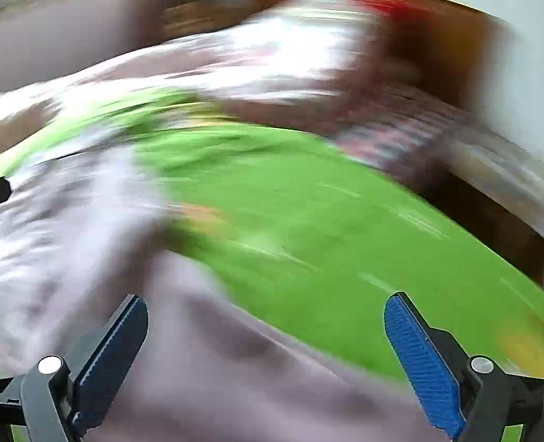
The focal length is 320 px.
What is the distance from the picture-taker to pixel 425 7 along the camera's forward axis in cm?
107.3

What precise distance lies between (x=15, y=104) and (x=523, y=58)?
1.78 meters

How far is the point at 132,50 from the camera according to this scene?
6.157ft

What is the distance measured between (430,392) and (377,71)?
124.8 cm

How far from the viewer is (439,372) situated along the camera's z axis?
0.07 metres

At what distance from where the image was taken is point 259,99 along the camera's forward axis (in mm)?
867

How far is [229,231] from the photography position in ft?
1.09

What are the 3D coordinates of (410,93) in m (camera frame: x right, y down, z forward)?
(0.593, -0.540, 1.222)

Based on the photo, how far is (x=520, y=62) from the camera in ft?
2.99

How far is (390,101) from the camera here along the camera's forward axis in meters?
1.14

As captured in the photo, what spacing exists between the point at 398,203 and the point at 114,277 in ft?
1.09

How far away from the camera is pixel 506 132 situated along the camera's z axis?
1093 millimetres

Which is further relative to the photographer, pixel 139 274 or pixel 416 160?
pixel 416 160

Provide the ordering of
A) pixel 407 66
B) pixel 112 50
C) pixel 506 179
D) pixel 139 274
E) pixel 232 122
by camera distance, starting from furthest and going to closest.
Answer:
pixel 112 50
pixel 407 66
pixel 506 179
pixel 232 122
pixel 139 274

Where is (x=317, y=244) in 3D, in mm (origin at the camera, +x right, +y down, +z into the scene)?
(47, 24, 330)

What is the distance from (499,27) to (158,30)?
193.7 cm

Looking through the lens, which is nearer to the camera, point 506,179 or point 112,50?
point 506,179

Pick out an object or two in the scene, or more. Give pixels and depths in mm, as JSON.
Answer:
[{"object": "green mat", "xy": [317, 207], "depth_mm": 373}]
